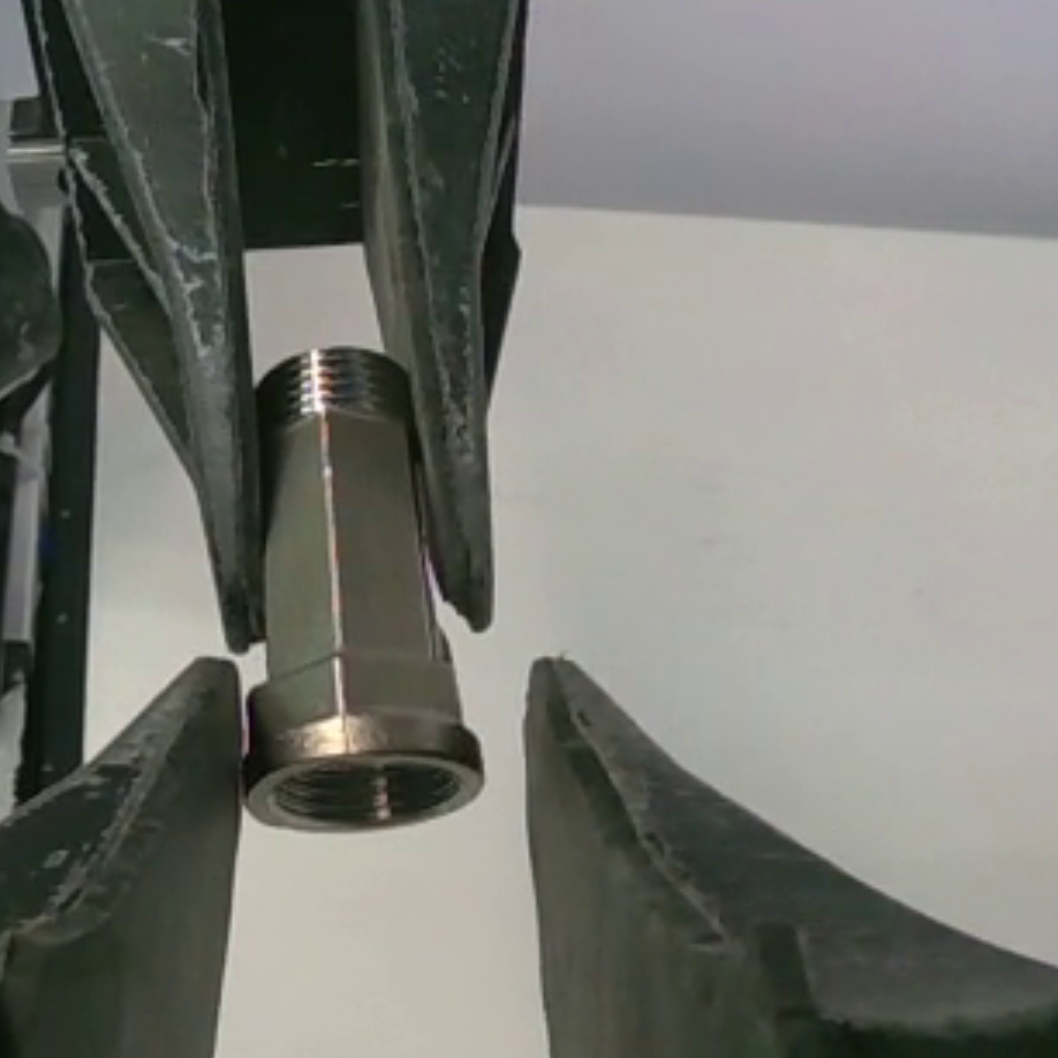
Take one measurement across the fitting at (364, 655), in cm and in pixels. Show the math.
Physical span ≈ 5.7 cm
Opposite edges: (364, 350), (364, 831)
Span in pixels = 831 − 350 = 481 px
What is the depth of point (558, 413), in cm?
63.0
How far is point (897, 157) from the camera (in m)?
0.83
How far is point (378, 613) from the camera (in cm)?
14.7
